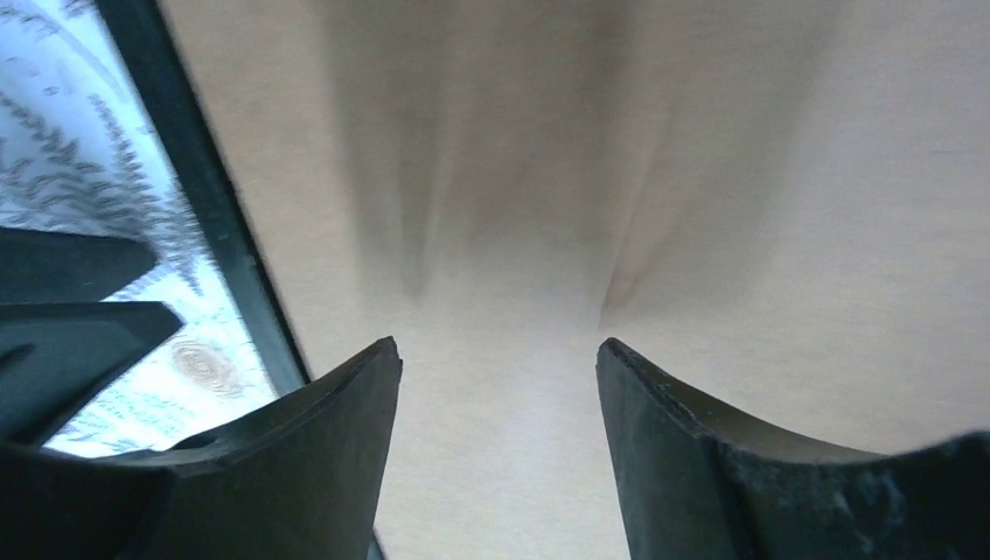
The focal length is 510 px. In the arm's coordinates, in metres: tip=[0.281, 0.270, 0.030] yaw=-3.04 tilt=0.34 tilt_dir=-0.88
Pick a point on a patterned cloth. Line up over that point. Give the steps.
Patterned cloth: pixel (88, 175)
Spot straight below the gripper: (512, 299)
Error right in the image ≈ -0.153 m
Error up in the image ≈ 0.034 m
Image right, in the arm's axes = (cos(yaw), sin(yaw)) = (cos(-3.04), sin(-3.04)) = (-0.995, -0.101)
Image up, in the arm's axes = (-sin(yaw), cos(yaw)) = (0.101, -0.995)
Move = error right × image right + error up × image up = -0.153 × (-0.995, -0.101) + 0.034 × (0.101, -0.995) = (0.156, -0.018) m
New position = tip + move = (0.281, 0.270) + (0.156, -0.018) = (0.437, 0.252) m
Distance to move = √(0.156² + (-0.018)²) = 0.157 m
Lined up before the move (within 0.02 m)? 0.157 ≥ 0.02, so no
